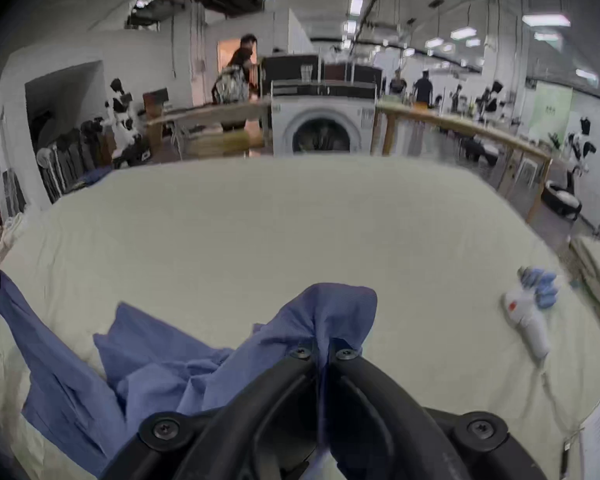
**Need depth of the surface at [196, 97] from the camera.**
476.2 cm.

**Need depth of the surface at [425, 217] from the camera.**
45.2 cm.

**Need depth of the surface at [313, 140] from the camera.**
126.1 cm.

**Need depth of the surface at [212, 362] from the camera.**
18.5 cm.

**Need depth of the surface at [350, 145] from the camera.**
123.3 cm.

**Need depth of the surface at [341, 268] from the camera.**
34.4 cm.

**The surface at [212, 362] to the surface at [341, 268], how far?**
23.3 cm.

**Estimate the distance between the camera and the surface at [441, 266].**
33.1 cm.

